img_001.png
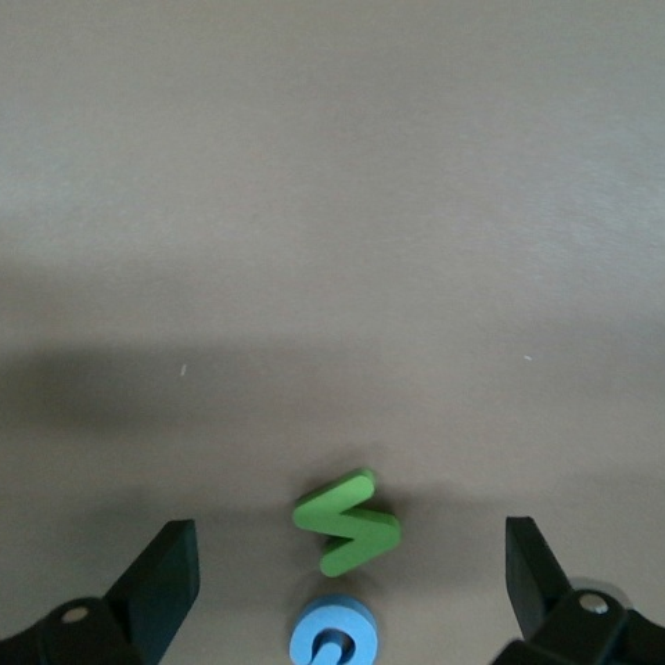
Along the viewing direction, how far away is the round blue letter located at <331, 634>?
Estimated at 7.9 in.
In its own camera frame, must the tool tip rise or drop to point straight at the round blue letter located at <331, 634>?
Down.
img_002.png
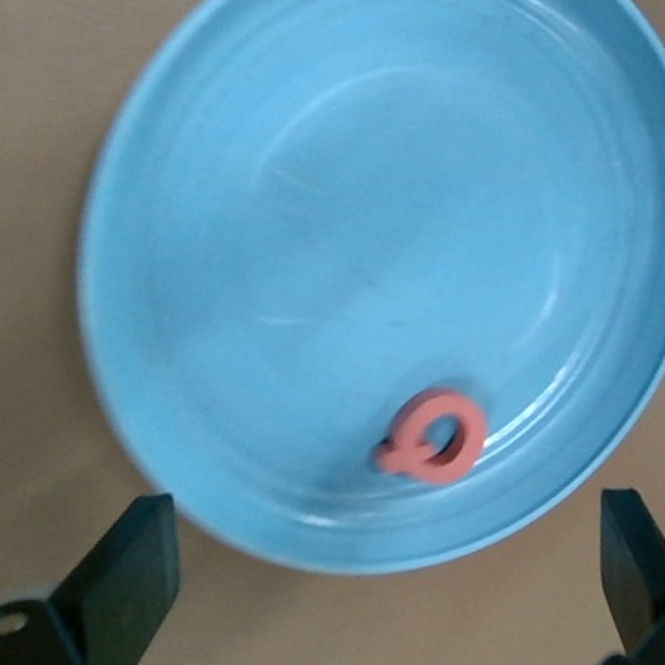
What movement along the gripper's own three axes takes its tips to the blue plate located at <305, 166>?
Go 1.1 in left, 3.0 in up and 2.2 in forward.
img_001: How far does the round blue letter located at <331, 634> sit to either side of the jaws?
Probably 0.4 in left.
